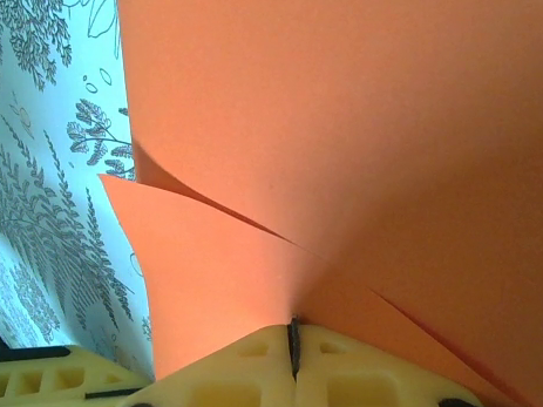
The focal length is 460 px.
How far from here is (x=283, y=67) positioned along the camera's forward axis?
0.241ft

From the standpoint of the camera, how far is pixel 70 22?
0.12 meters

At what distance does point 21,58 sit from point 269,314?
117 millimetres

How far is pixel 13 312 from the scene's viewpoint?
336 millimetres

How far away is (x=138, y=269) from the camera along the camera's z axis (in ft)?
0.47

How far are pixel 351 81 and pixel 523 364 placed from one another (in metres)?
0.05

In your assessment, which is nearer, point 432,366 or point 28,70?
point 432,366

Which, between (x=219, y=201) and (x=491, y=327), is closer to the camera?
(x=491, y=327)

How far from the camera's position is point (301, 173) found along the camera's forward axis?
8.0 centimetres

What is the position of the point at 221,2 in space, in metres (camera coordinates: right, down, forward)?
(-0.009, -0.035, 0.078)

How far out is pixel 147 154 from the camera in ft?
0.38

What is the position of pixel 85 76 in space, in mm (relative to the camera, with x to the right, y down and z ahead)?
(-49, -34, 121)

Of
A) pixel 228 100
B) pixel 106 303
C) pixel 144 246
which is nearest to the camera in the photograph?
pixel 228 100

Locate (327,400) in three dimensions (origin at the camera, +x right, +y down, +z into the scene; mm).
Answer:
(8, 27, 65)

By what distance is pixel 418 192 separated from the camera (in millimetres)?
65

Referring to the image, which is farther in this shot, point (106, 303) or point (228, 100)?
point (106, 303)

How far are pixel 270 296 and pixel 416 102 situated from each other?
56 millimetres

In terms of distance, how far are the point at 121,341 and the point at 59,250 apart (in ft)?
0.16

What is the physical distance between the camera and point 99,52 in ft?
0.36

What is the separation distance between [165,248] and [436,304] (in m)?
0.08

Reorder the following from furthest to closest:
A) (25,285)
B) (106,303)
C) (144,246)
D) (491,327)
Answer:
(25,285) > (106,303) > (144,246) > (491,327)

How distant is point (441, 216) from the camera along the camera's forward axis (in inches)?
2.49
